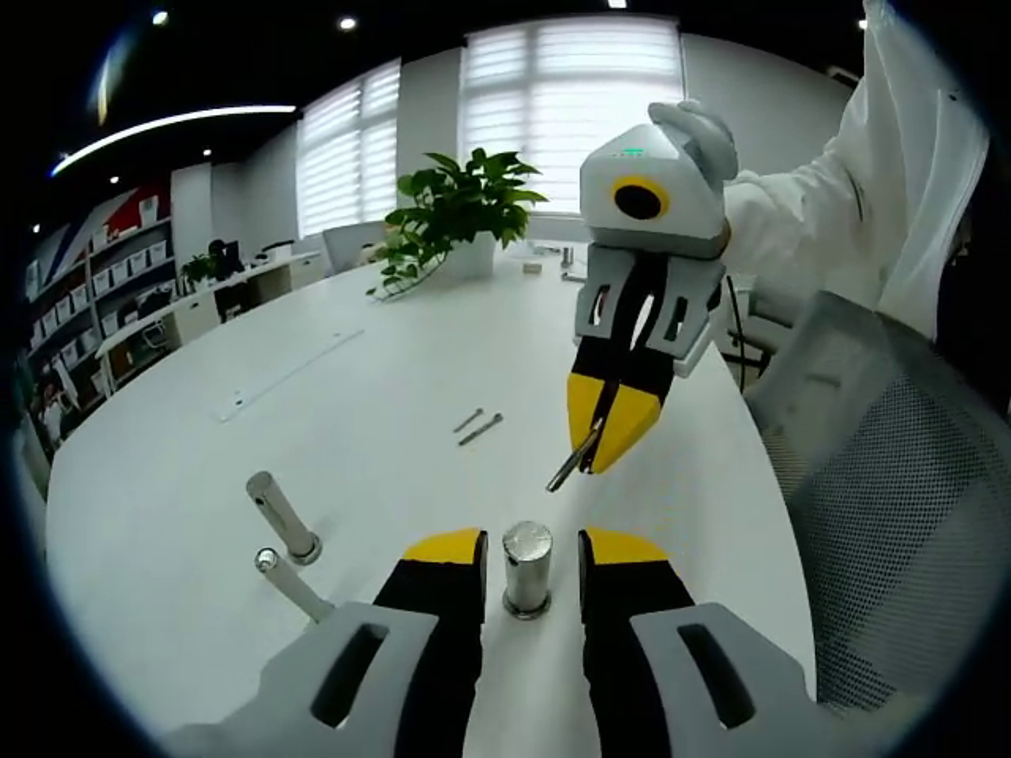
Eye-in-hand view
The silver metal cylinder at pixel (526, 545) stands 65 mm high.
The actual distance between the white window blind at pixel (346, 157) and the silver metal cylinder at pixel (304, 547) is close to 3808 mm.
